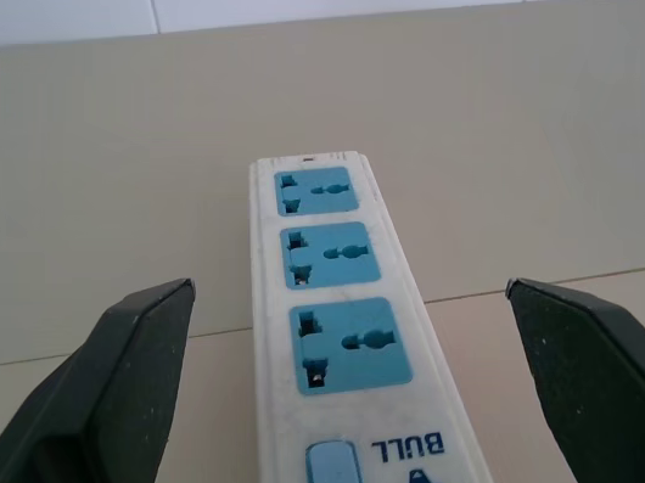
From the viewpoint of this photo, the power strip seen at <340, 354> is 130 mm away.
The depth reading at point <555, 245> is 252 mm.
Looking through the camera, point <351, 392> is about 120 mm away.
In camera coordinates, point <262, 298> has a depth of 148 mm.
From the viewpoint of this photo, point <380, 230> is 173 mm away.
